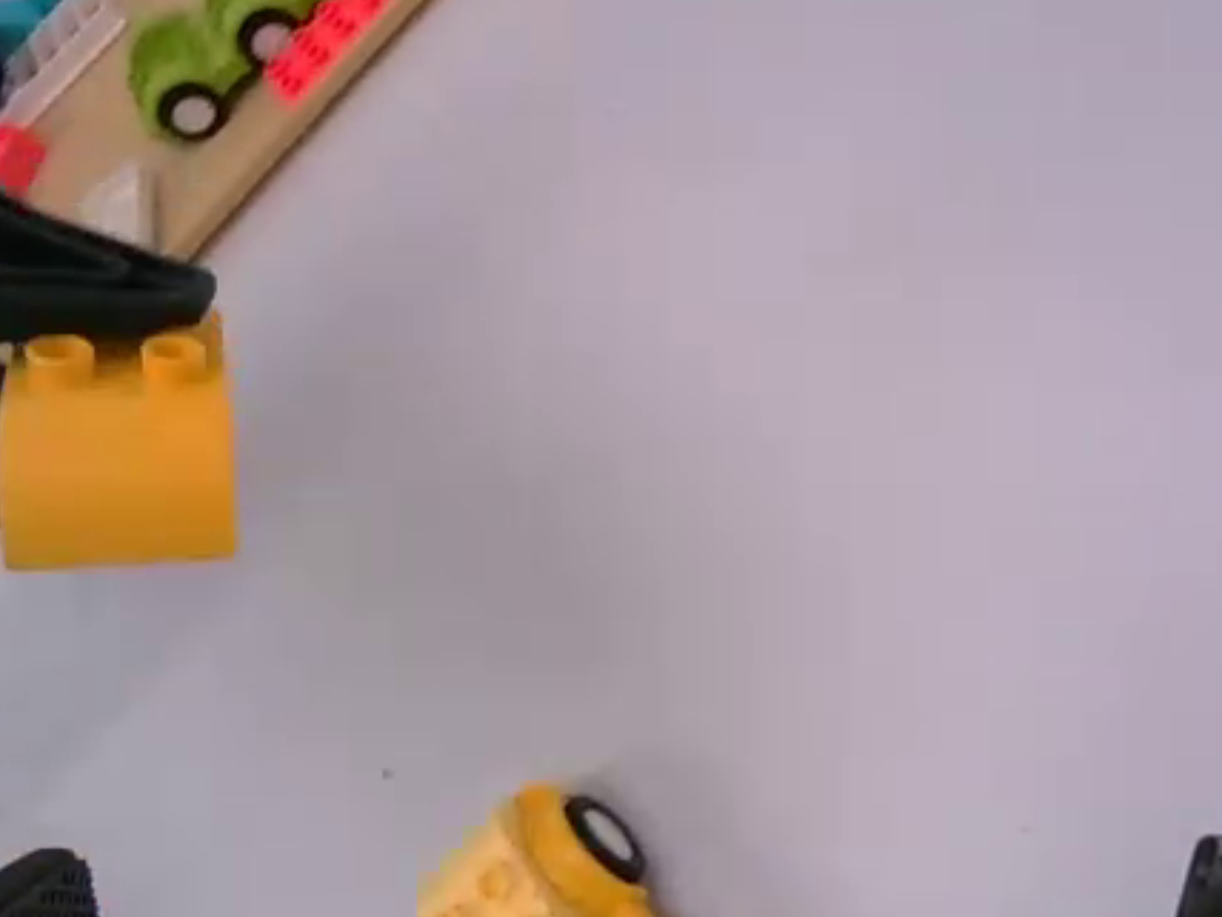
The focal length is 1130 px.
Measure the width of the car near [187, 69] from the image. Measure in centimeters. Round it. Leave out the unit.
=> 6
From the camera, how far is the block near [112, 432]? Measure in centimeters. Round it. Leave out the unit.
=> 16
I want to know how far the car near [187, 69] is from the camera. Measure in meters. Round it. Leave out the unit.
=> 0.47
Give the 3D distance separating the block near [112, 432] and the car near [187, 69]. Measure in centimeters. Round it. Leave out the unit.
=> 37
